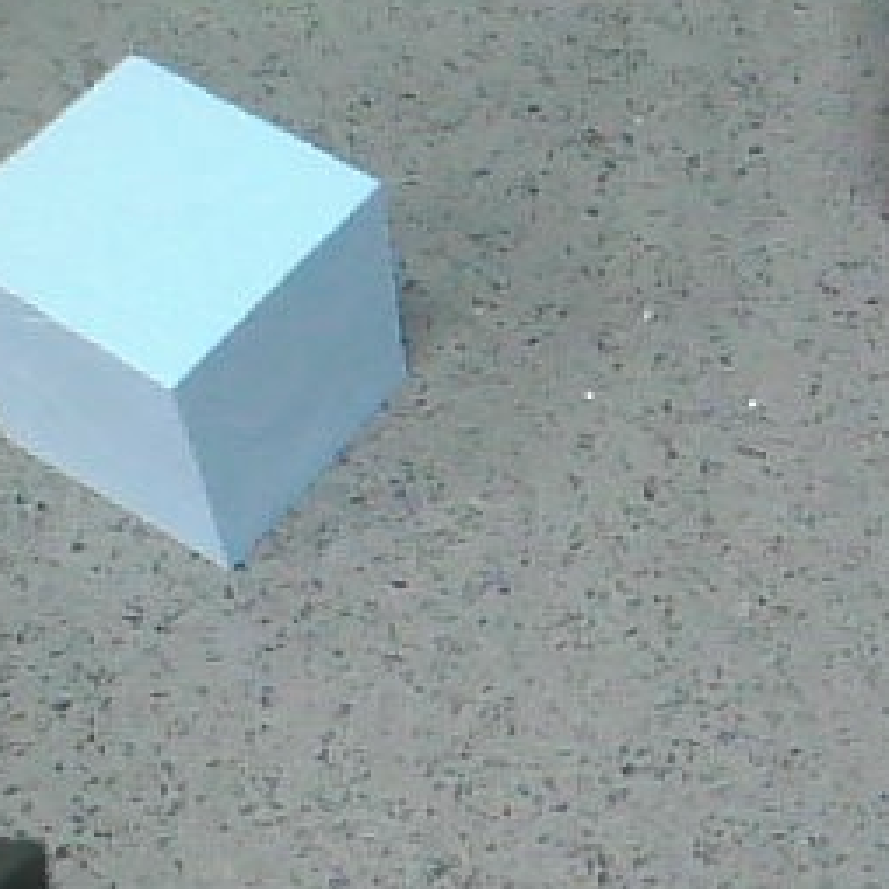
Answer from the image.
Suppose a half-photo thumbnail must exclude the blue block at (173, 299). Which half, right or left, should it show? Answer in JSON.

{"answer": "right"}

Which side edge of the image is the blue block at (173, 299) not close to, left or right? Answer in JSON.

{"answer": "right"}

